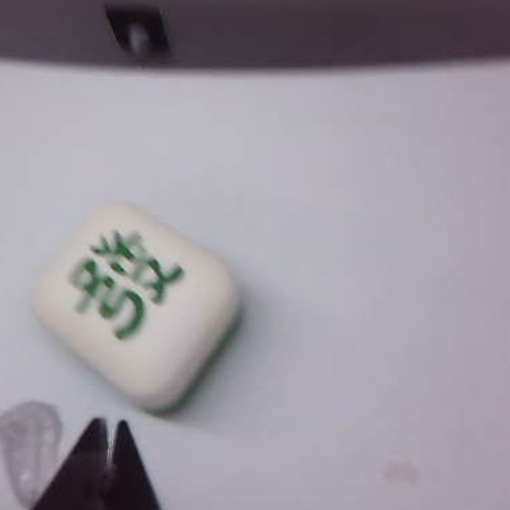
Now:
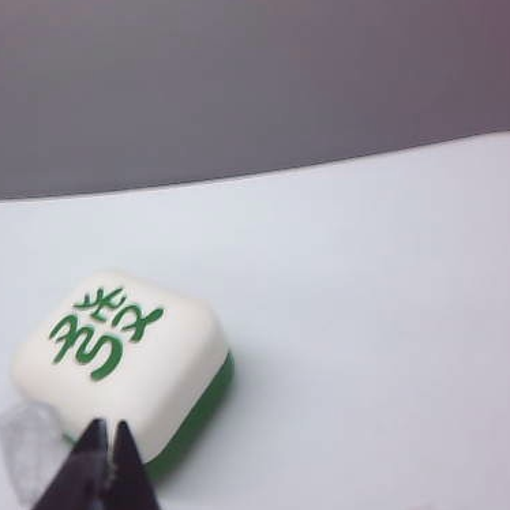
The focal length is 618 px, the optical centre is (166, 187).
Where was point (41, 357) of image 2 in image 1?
[63, 300]
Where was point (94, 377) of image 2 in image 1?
[118, 334]
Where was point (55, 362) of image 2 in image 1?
[77, 309]
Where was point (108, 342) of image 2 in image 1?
[130, 299]
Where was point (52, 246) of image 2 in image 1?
[55, 134]
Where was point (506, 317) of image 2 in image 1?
[500, 287]
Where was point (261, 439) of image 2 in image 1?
[260, 379]
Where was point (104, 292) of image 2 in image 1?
[121, 238]
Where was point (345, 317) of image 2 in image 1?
[349, 264]
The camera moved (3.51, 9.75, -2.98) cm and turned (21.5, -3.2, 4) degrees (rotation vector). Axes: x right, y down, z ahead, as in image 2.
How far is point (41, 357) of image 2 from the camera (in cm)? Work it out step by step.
In image 1: (63, 300)
Lens distortion: small
Without the rotation = (63, 300) rotated by (-21.5, 3.2, -4) degrees = (103, 576)
Parallax in y = 576 - 357 = 219 px
Pixels from centre = 576 - 187 = 389 px
Depth = (focal length * move down - pixels from centre * move ahead) / parallax = (618 * 9.75 - 389 * (-2.98)) / 219 = (6025.5 - (-1159.22)) / 219 = 7184.72 / 219 = 32.8 cm
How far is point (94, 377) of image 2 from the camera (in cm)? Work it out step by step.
In image 1: (118, 334)
Lens distortion: small
Without the rotation = (118, 334) rotated by (-21.5, 3.2, -4) degrees = (169, 619)
Parallax in y = 619 - 377 = 242 px
Pixels from centre = 619 - 187 = 432 px
Depth = (focal length * move down - pixels from centre * move ahead) / parallax = (618 * 9.75 - 432 * (-2.98)) / 242 = (6025.5 - (-1287.36)) / 242 = 7312.86 / 242 = 30.2 cm
